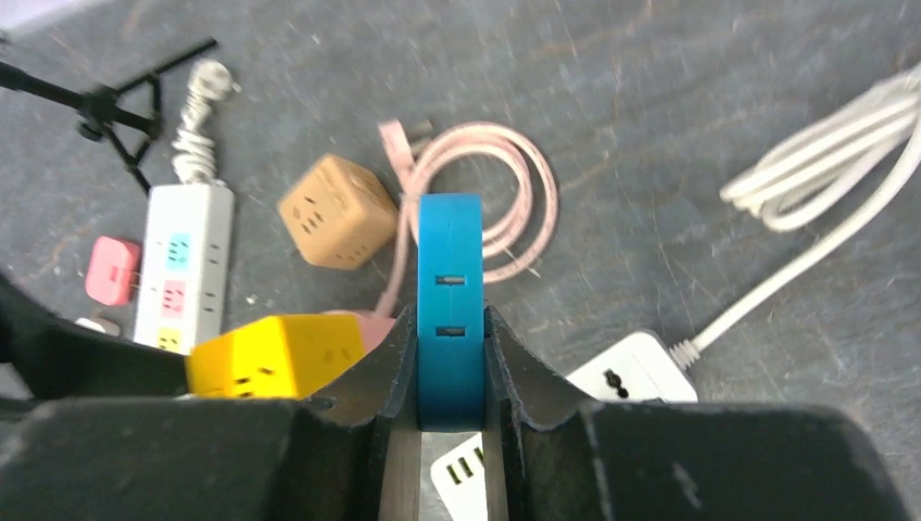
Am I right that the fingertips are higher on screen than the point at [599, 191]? No.
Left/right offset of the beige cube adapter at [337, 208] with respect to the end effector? Measured sideways from the fingers, the position of the beige cube adapter at [337, 208] is 7.7 cm left.
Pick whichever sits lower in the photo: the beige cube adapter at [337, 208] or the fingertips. The fingertips are lower in the photo.
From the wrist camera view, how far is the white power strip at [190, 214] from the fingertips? Measured from the fingertips, the white power strip at [190, 214] is 34.9 cm away.
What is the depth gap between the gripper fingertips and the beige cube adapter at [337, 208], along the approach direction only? To be level with the beige cube adapter at [337, 208], the gripper must still advance 13.8 cm.
